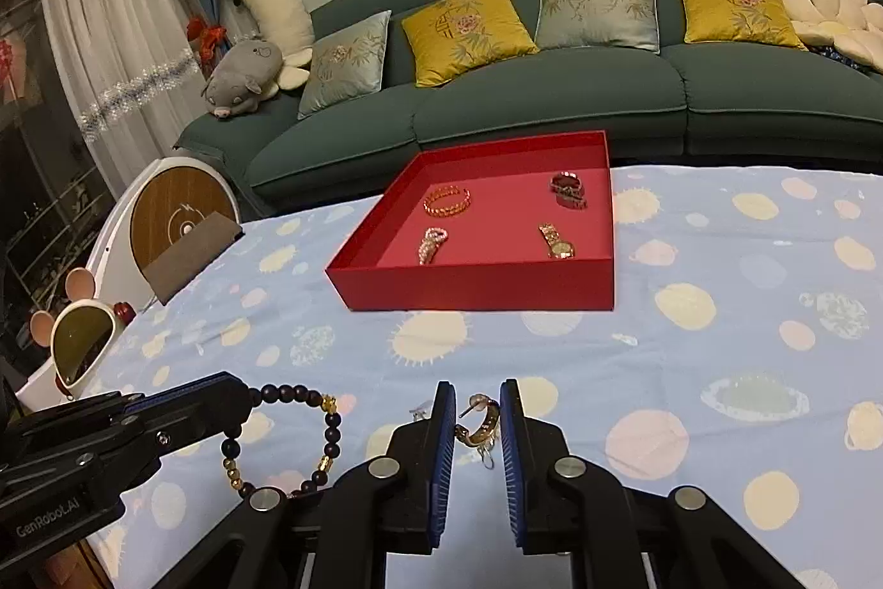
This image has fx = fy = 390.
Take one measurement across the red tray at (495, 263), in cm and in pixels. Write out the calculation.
True span ≈ 24.9 cm
Edges: (361, 221), (611, 220)
Apparent span = √((611 - 361)² + (221 - 220)²) = 250 px
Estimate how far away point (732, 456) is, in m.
0.17
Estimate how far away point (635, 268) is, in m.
0.30
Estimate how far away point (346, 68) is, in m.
1.26
